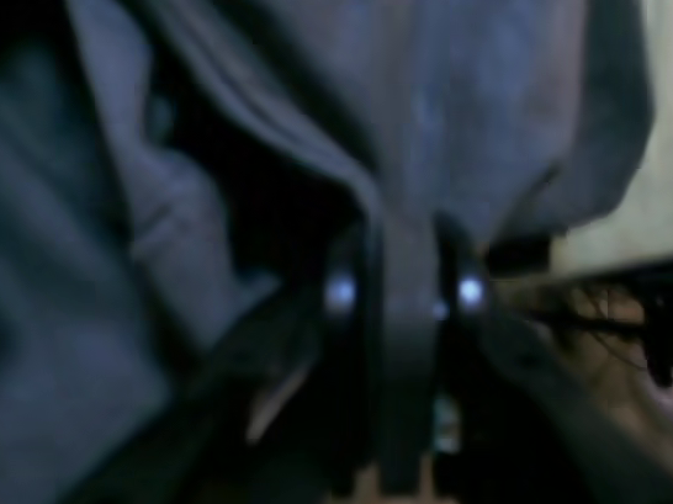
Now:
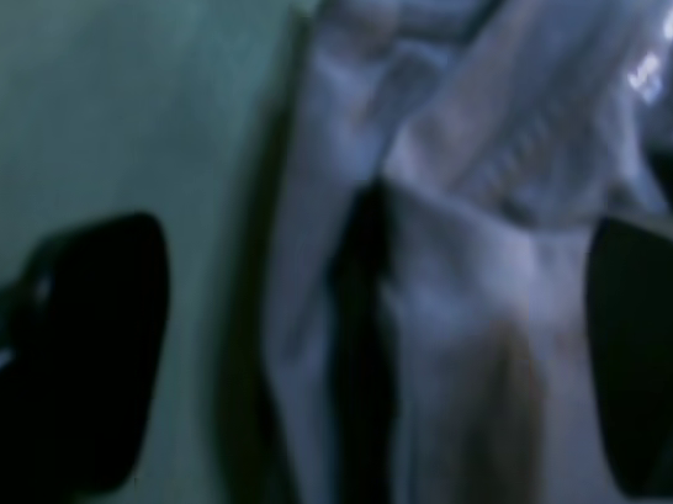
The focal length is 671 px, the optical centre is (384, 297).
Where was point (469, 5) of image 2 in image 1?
out of view
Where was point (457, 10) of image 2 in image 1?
out of view
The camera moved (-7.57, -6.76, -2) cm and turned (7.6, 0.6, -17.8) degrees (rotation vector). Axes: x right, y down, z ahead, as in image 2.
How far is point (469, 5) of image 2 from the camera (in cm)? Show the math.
Match in image 1: out of view, so can't triangulate
Depth ~ 13.0 cm
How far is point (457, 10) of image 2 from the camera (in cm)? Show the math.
Match in image 1: out of view, so can't triangulate
Depth ~ 13.0 cm
